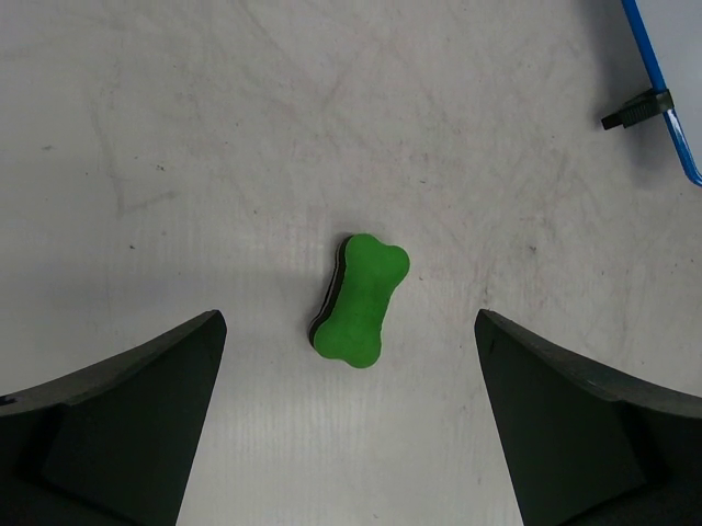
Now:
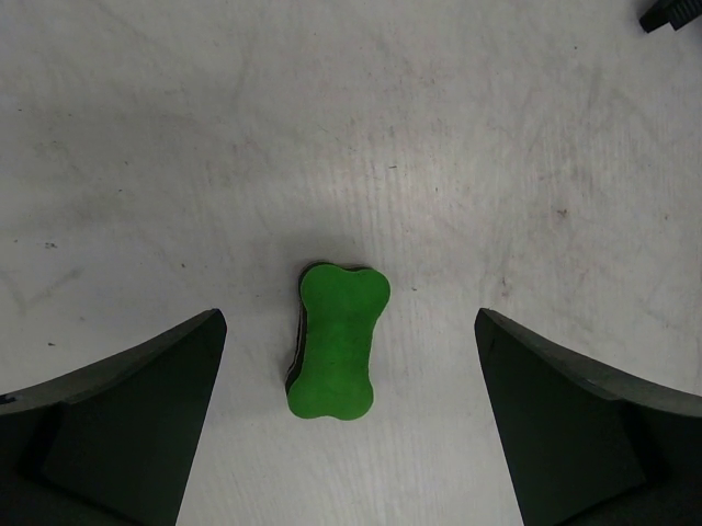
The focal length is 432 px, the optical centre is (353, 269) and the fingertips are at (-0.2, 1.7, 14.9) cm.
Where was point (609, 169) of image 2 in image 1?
[567, 226]
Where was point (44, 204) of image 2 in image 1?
[166, 136]
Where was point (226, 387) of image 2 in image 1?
[260, 321]
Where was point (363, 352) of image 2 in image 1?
[380, 311]
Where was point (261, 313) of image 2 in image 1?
[303, 267]
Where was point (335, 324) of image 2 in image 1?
[365, 282]
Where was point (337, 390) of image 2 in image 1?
[354, 338]
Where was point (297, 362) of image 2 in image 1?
[325, 311]
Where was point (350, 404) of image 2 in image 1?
[361, 354]
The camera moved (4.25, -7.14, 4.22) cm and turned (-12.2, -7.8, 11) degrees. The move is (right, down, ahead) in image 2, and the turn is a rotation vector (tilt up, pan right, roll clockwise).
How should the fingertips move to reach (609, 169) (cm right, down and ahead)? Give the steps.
Match in image 1: (567, 226)
Lens distortion: small
With the camera's turn undone = (567, 226) rotated by (12.2, 7.8, -11) degrees = (638, 69)
Shift in y = 69 - 169 = -100 px
Pixels from centre = 69 - 269 = -200 px
Depth = (focal length * move down - pixels from centre * move ahead) / shift = (432 * (-7.14) - (-200) * 4.22) / (-100) = (-3084.48 - (-844)) / (-100) = -2240.48 / (-100) = 22.4 cm
Right of the camera: about 13.4 cm
Down from the camera: about -5.3 cm
Offset = (right, down, depth) - fingertips = (13.4, -5.3, 22.4) - (-0.2, 1.7, 14.9) = (13.6, -7.0, 7.5) cm
Would closing now pinch that exact spot? no
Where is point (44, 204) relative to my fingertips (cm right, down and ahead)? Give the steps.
Match in image 1: (166, 136)
Lens distortion: small
With the camera's turn undone = (166, 136) rotated by (12.2, 7.8, -11) degrees = (189, 73)
Shift in x = 189 - 44 = 145 px
Pixels from centre = 189 - 353 = -164 px
Depth = (focal length * move right - pixels from centre * move ahead) / shift = (432 * 4.25 - (-164) * 4.22) / 145 = (1836 - (-692.08)) / 145 = 2528.08 / 145 = 17.4 cm
Right of the camera: about -12.6 cm
Down from the camera: about -2.7 cm
Offset = (right, down, depth) - fingertips = (-12.6, -2.7, 17.4) - (-0.2, 1.7, 14.9) = (-12.4, -4.4, 2.5) cm
Would closing now pinch that exact spot? no
